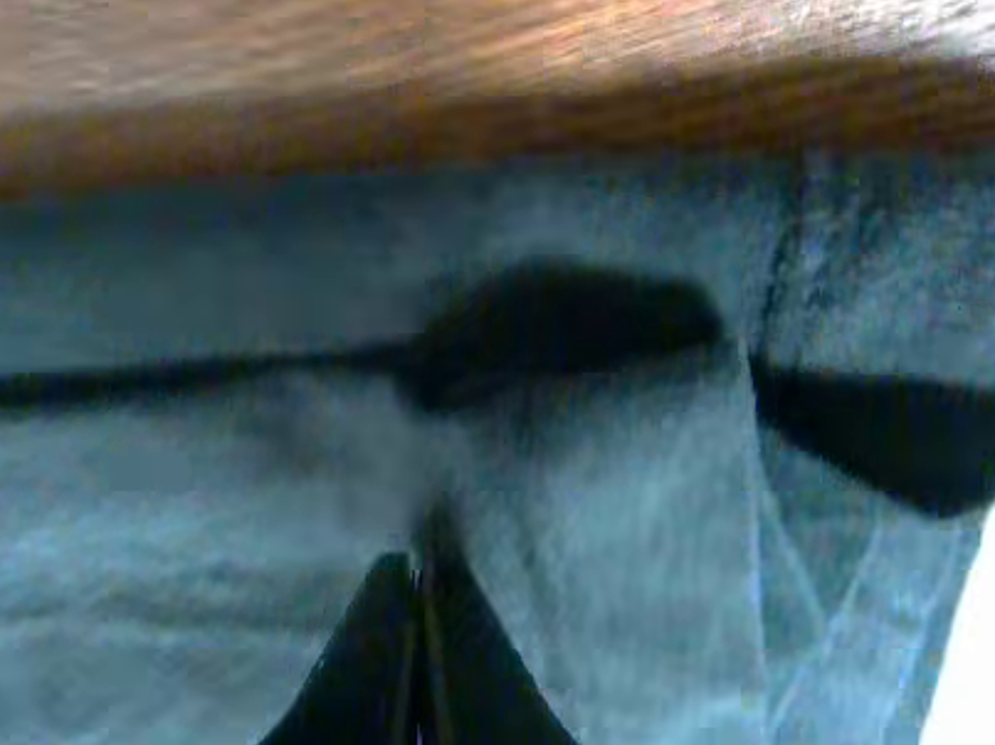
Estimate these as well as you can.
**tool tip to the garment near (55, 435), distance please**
I estimate 56 mm.

